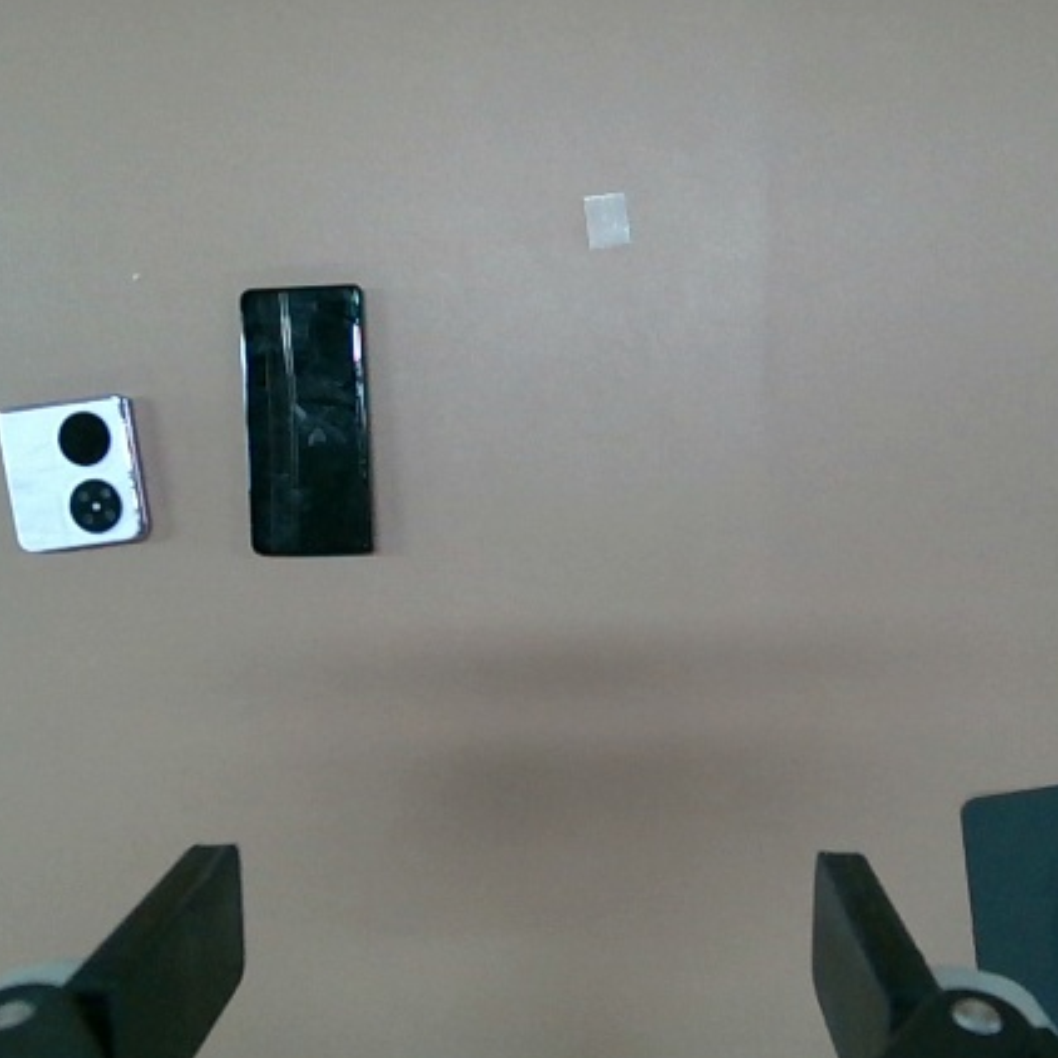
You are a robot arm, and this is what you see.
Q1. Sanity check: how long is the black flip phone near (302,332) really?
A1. About 15.7 centimeters

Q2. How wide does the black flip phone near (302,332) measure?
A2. About 7.2 centimeters

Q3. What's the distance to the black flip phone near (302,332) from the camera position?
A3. About 56.4 centimeters

